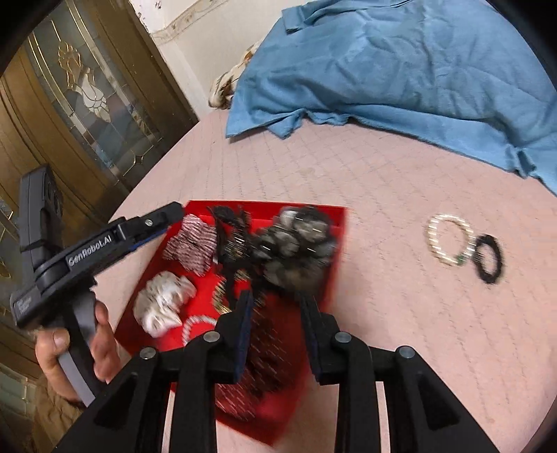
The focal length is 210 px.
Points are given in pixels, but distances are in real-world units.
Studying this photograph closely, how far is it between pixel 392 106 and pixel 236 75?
47.0cm

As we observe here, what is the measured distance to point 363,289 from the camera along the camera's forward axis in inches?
7.60

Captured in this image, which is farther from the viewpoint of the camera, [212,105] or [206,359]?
[212,105]

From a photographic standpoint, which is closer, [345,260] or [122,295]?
[345,260]

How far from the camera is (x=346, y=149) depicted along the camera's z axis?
12.92 inches

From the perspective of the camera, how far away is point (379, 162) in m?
0.287

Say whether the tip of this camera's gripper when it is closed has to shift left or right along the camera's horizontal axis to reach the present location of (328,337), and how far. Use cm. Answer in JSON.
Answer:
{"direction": "right", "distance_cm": 2.1}

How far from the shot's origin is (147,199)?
46.4cm

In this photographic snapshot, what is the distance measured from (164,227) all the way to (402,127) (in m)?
0.422

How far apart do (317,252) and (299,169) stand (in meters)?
0.189

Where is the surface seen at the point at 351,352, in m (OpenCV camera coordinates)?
(0.029, 0.042, 0.069)

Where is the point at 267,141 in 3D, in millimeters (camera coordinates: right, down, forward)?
(-16, -209, 418)

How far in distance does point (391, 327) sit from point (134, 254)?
412 mm

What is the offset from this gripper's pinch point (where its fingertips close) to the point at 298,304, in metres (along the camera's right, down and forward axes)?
(0.021, 0.026, 0.070)

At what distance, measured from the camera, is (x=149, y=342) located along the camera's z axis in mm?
218

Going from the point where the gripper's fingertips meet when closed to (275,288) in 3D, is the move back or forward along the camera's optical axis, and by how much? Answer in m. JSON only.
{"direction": "forward", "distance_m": 0.065}

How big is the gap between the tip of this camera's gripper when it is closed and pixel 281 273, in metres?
0.060

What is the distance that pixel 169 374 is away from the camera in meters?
0.061

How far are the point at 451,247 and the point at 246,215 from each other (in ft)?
0.822

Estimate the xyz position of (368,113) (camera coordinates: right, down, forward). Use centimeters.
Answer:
(19.2, -26.2, 35.1)

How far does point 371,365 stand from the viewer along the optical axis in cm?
6.1

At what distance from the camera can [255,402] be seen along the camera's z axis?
0.141 meters

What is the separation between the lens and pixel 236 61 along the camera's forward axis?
0.683 meters

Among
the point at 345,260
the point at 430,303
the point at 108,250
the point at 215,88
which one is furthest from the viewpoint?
the point at 215,88

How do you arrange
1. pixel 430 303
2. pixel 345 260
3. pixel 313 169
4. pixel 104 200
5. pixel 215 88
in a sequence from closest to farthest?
pixel 430 303, pixel 345 260, pixel 313 169, pixel 215 88, pixel 104 200

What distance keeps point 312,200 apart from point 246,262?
129 millimetres

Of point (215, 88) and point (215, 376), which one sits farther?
point (215, 88)
